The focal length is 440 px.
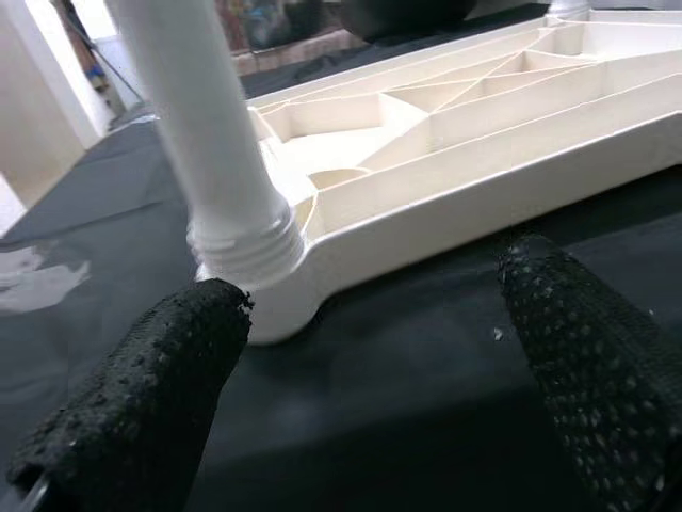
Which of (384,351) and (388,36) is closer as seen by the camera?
(384,351)

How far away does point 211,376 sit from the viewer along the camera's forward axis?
8.0 centimetres

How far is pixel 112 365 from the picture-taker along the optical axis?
6.4 cm

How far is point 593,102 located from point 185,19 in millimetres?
204

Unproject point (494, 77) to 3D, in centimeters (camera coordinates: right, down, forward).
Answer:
(11.1, -12.9, 31.9)

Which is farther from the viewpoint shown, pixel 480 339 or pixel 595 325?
pixel 480 339

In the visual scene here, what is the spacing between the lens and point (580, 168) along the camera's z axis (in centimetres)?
20.0

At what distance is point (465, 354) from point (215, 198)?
0.103m

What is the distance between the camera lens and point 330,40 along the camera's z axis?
1.139m

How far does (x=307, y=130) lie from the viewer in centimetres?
40.0

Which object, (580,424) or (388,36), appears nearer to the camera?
(580,424)

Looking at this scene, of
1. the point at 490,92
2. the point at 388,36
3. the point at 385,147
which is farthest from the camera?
the point at 388,36

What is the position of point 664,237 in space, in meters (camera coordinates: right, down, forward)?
(0.136, -0.006, 0.183)

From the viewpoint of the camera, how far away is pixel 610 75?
278 mm

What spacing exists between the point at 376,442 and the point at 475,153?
0.492 feet

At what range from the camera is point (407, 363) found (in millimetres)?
159

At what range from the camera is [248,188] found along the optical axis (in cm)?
14.9

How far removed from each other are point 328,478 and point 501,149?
17.6 cm

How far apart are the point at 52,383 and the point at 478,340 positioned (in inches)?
7.23

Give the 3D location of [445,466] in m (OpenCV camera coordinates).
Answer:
(0.034, 0.072, 0.145)

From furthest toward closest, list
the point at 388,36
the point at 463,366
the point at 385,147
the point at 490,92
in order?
the point at 388,36
the point at 490,92
the point at 385,147
the point at 463,366

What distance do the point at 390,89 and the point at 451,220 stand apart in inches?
9.05

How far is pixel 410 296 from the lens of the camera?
0.614 feet
